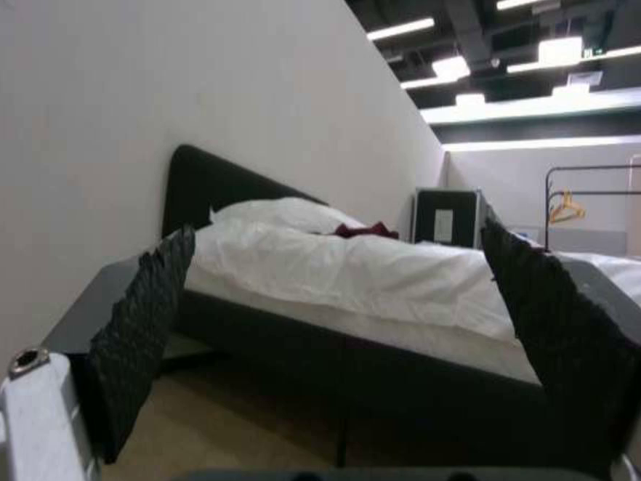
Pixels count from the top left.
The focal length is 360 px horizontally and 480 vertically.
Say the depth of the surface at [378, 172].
roughly 334 centimeters
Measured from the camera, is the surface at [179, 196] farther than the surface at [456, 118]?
nope
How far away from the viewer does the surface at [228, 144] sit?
roughly 179 centimeters
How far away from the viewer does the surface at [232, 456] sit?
roughly 103 centimeters
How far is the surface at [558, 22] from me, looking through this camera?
roughly 488 centimeters
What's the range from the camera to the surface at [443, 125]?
roughly 685 centimeters
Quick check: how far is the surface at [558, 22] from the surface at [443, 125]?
roughly 224 centimeters
